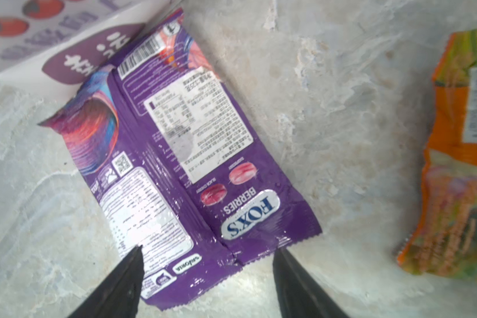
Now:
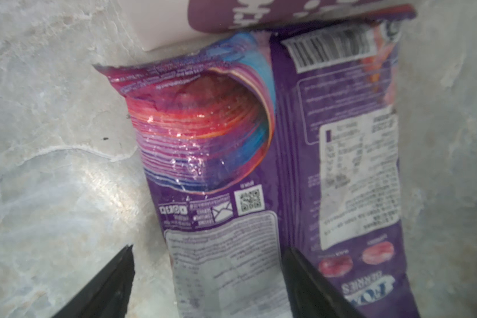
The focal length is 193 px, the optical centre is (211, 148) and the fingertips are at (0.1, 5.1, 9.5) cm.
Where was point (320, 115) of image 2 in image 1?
[142, 96]
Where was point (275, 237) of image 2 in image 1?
[151, 184]
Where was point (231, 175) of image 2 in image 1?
[106, 152]
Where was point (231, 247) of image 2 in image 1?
[125, 199]
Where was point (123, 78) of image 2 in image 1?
[57, 124]
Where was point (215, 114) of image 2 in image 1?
[87, 122]
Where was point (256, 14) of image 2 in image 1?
[85, 64]
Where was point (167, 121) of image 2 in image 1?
[73, 136]
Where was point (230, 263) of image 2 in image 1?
[129, 210]
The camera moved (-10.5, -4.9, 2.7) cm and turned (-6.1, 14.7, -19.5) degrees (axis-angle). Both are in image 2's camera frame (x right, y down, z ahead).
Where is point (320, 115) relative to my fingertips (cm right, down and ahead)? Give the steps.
In image 1: (142, 96)
Lens distortion: small
Without the rotation = (142, 96) rotated by (6.1, -14.7, 19.5) degrees = (106, 32)
Shift in x = 106 - 320 = -214 px
Pixels from centre = 106 - 211 = -105 px
Depth = (focal length * move right - pixels from centre * move ahead) / shift = (193 * (-10.5) - (-105) * 2.7) / (-214) = (-2026.5 - (-283.5)) / (-214) = -1743 / (-214) = 8.1 cm
Right of the camera = (x - centre x) * depth / focal length = (320 - 211) * 8.1 / 193 = 4.6 cm
Down from the camera = (y - centre y) * depth / focal length = (115 - 148) * 8.1 / 193 = -1.4 cm
From the fingertips = (right, down, depth) - fingertips = (4.6, -1.4, 8.1) - (0.1, 5.1, 9.5) = (4.5, -6.5, -1.4) cm
Between the fingers? no
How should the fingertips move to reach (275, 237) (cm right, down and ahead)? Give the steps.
In image 1: (151, 184)
Lens distortion: small
Without the rotation = (151, 184) rotated by (6.1, -14.7, 19.5) degrees = (86, 133)
Shift in x = 86 - 275 = -189 px
Pixels from centre = 86 - 211 = -125 px
Depth = (focal length * move right - pixels from centre * move ahead) / shift = (193 * (-10.5) - (-125) * 2.7) / (-189) = (-2026.5 - (-337.5)) / (-189) = -1689 / (-189) = 8.9 cm
Right of the camera ~ 3.0 cm
Down from the camera ~ 3.9 cm
From the fingertips = (right, down, depth) - fingertips = (3.0, 3.9, 8.9) - (0.1, 5.1, 9.5) = (2.9, -1.2, -0.6) cm
Between the fingers? maybe
